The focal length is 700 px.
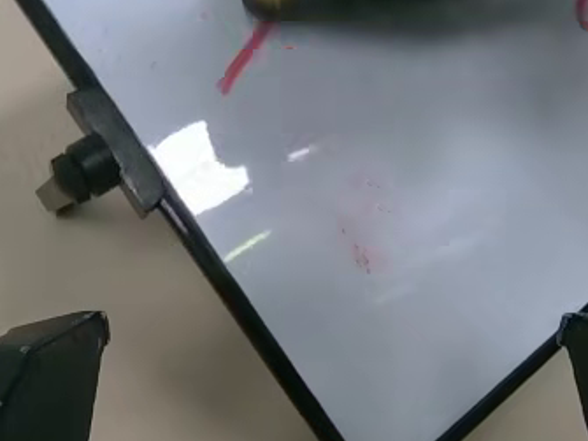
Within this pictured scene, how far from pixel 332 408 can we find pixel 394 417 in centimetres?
1.6

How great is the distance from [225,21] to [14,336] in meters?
0.115

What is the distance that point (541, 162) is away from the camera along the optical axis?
197 millimetres

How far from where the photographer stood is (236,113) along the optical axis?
6.89 inches

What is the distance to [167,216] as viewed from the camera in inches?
6.55

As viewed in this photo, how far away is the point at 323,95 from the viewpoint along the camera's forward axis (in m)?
0.182

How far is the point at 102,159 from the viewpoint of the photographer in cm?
16.2

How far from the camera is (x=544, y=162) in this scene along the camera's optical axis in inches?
7.76

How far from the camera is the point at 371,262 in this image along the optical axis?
177 millimetres

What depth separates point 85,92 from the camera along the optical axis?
16.5 cm

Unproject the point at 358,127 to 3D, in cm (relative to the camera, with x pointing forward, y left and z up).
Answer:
(18.4, -1.7, 2.4)

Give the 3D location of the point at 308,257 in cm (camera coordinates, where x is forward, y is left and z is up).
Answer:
(17.2, -0.3, -0.9)

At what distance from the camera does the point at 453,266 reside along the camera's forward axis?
184 millimetres

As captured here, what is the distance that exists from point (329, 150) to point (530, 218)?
0.060 m

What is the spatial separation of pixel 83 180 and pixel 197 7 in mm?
53

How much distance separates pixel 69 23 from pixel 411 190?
9.4cm

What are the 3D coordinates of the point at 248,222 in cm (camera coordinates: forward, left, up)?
(17.0, 1.1, -0.1)

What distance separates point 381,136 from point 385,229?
0.025 m
